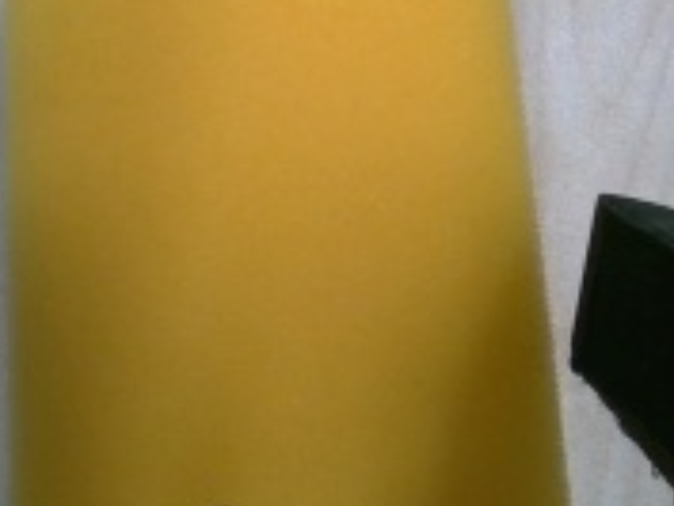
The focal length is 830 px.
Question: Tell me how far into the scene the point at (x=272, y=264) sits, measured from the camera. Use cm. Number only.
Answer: 10.6

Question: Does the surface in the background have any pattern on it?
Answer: Faint wood-like grain streaks

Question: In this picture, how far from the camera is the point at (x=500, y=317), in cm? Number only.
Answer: 10.9

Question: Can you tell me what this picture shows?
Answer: A blurry close-up of a large plain yellow object on a pale surface, with a dark, angular piece, probably part of the gripper, at the right edge.

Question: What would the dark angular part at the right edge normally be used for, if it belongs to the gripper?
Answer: Grasping and holding objects

